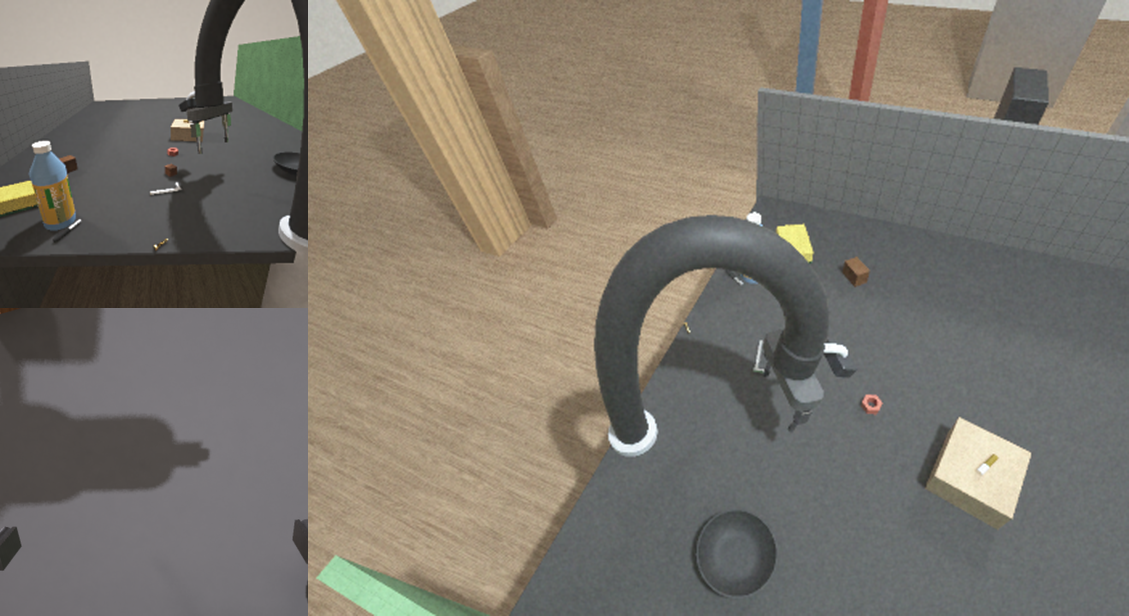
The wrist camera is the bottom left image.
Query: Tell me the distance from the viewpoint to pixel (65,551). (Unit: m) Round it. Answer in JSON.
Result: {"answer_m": 0.26}
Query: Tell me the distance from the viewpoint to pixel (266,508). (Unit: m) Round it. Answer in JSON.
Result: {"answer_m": 0.22}
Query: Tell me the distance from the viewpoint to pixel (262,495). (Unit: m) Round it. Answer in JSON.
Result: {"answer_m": 0.22}
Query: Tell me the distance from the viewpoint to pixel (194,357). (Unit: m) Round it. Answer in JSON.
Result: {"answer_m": 0.17}
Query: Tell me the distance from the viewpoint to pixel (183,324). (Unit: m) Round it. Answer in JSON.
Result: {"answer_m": 0.16}
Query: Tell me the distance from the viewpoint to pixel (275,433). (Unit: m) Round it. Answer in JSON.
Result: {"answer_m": 0.19}
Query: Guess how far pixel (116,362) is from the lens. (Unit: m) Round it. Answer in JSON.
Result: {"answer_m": 0.17}
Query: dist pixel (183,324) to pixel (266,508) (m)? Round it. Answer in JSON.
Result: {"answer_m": 0.14}
